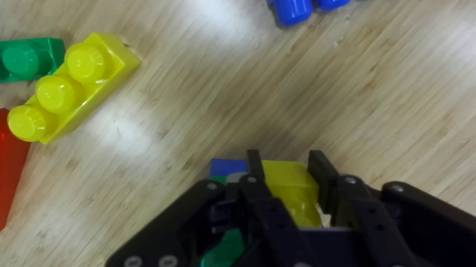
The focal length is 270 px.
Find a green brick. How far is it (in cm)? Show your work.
Position in the image: (29, 61)
Edges: (30, 38), (33, 79)
Size in the image = √((33 - 30)² + (79 - 38)²) = 41 px
True size ≈ 3.1 cm
Depth = focal length × true size / size in the image = 270 × 3.1 / 41 = 20.4 cm
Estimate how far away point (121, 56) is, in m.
0.206
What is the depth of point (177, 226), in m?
0.093
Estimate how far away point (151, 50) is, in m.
0.231
